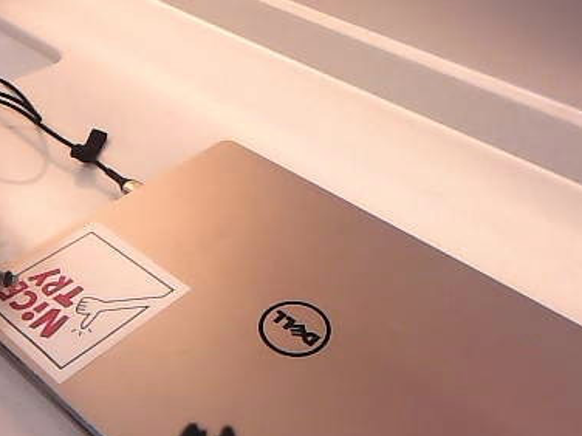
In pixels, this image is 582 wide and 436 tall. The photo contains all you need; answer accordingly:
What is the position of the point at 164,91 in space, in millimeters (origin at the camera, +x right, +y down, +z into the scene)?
(-114, -114, 628)

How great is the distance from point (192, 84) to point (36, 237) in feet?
0.758

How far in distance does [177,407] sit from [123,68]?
395mm

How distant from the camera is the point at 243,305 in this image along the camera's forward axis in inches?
15.98

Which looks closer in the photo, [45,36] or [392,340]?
[392,340]

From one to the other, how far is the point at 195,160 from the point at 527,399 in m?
0.275

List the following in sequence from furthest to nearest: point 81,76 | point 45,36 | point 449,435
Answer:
point 45,36
point 81,76
point 449,435

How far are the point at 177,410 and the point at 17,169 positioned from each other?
26.7 cm

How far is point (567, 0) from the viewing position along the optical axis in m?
0.501

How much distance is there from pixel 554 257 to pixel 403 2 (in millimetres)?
249

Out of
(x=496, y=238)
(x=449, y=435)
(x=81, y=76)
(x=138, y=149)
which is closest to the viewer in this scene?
(x=449, y=435)

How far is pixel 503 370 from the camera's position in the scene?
381 mm

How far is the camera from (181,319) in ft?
1.300

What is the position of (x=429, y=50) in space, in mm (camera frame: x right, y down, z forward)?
(118, -143, 596)

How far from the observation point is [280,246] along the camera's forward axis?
44.6 centimetres

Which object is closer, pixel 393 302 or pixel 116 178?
pixel 393 302

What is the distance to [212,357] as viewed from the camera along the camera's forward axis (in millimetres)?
377

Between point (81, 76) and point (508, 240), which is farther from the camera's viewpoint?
point (81, 76)

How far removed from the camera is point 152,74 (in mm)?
649

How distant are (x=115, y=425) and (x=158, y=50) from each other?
0.439m

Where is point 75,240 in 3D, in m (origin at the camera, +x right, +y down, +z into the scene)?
(-0.136, 0.014, 0.441)

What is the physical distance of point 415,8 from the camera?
0.584 m

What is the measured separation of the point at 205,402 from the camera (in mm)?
355
